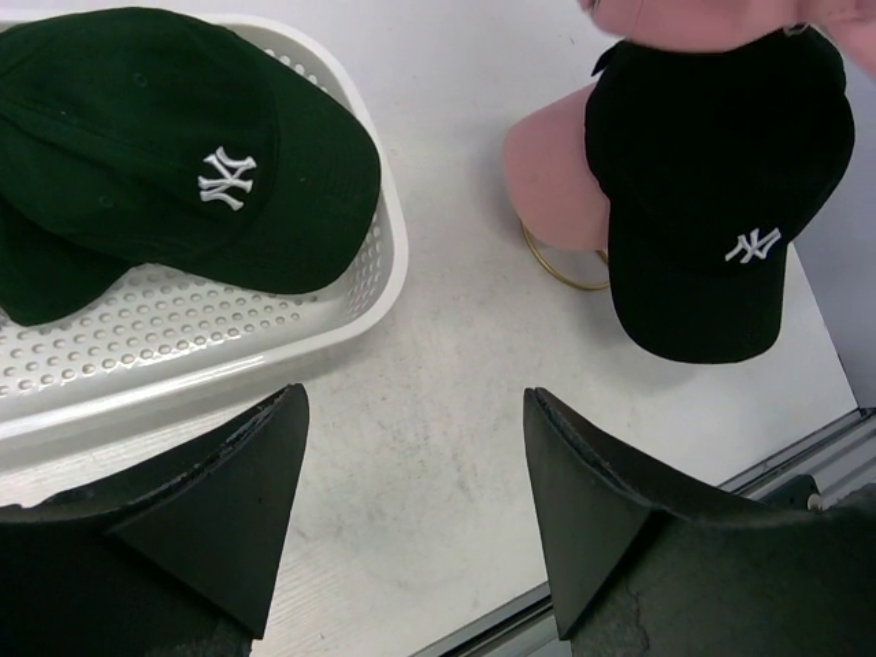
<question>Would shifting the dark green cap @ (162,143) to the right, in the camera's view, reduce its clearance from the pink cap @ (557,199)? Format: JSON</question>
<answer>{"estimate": "yes"}</answer>
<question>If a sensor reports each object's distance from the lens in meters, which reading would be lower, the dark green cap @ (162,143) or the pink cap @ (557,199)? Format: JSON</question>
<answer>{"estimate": "the dark green cap"}</answer>
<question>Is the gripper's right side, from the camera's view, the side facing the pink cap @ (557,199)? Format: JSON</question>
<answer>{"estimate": "yes"}</answer>
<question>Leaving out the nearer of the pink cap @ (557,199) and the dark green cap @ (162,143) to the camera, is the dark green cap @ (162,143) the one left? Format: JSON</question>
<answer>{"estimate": "no"}</answer>
